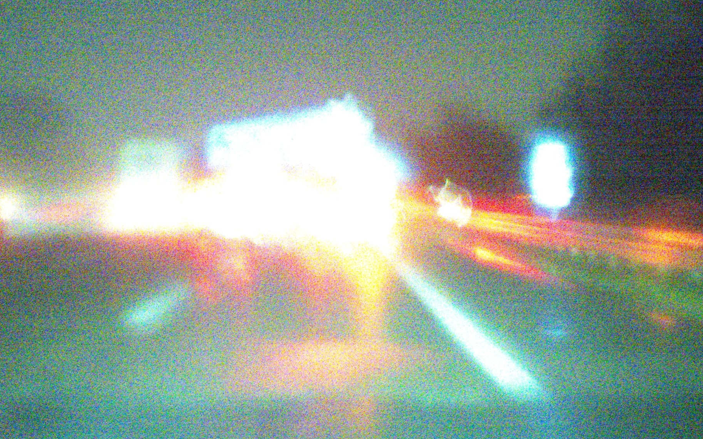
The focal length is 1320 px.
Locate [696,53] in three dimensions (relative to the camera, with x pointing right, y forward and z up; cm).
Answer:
(774, 2972, 369)

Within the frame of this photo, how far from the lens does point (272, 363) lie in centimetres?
1201

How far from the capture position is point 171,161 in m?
58.1

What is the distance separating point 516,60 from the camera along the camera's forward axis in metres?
39.0

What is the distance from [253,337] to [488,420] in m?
5.20

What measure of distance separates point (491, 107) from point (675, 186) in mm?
5814

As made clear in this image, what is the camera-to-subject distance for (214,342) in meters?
13.9

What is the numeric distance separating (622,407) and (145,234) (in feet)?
163

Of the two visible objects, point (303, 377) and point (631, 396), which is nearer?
point (631, 396)

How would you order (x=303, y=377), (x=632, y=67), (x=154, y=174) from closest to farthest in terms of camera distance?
(x=303, y=377), (x=632, y=67), (x=154, y=174)

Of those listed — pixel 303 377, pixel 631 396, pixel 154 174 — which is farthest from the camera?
pixel 154 174

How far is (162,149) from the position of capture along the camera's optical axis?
191 feet

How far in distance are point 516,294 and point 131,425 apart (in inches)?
1220

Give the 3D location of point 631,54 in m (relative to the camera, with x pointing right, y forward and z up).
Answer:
(8.12, 38.46, 4.76)

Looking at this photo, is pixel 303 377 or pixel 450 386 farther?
pixel 303 377

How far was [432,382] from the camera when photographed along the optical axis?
1084 cm

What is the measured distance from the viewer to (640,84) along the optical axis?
38536 millimetres

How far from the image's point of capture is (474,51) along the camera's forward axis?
128 ft

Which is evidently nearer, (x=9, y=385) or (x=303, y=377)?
(x=9, y=385)

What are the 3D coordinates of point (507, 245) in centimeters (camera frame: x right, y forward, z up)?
(462, 3923, -78)

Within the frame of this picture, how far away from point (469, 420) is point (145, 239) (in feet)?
164

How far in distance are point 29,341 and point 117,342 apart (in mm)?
1006

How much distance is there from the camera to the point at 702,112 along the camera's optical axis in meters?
29.4
